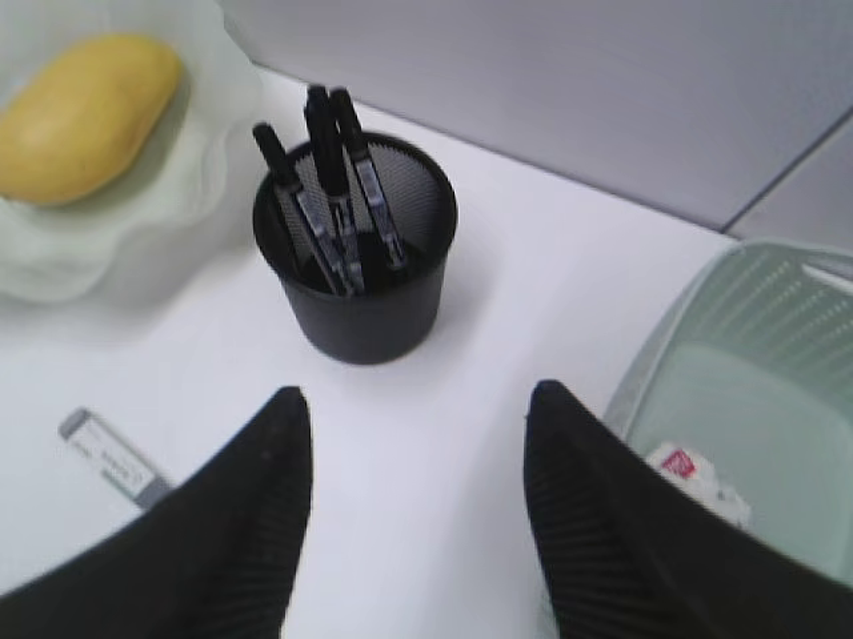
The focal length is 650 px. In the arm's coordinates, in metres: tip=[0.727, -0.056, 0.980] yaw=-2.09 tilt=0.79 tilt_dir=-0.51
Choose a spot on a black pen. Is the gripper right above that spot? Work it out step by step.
Black pen: at (285, 180)
Spot straight below the gripper: (417, 502)
Error right in the image ≈ -0.052 m
Error up in the image ≈ 0.118 m
Image right, in the arm's axes = (cos(yaw), sin(yaw)) = (cos(-2.09), sin(-2.09)) = (-0.496, -0.868)
Image up, in the arm's axes = (-sin(yaw), cos(yaw)) = (0.868, -0.496)
Move = error right · image right + error up · image up = -0.052 · (-0.496, -0.868) + 0.118 · (0.868, -0.496) = (0.128, -0.013) m
New position = tip + move = (0.727, -0.056) + (0.128, -0.013) = (0.855, -0.069) m
Distance to move = √(0.128² + (-0.013)²) = 0.129 m
Lined up (within 0.02 m)? 0.129 ≥ 0.02, so no
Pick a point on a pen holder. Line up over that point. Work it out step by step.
Pen holder: at (375, 326)
Spot straight below the gripper: (417, 502)
Error right in the image ≈ -0.018 m
Error up in the image ≈ 0.068 m
Image right, in the arm's axes = (cos(yaw), sin(yaw)) = (cos(-2.09), sin(-2.09)) = (-0.496, -0.868)
Image up, in the arm's axes = (-sin(yaw), cos(yaw)) = (0.868, -0.496)
Move = error right · image right + error up · image up = -0.018 · (-0.496, -0.868) + 0.068 · (0.868, -0.496) = (0.068, -0.018) m
New position = tip + move = (0.727, -0.056) + (0.068, -0.018) = (0.795, -0.074) m
Distance to move = √(0.068² + (-0.018)²) = 0.070 m
Lined up to begin with (within 0.02 m)? 0.070 ≥ 0.02, so no
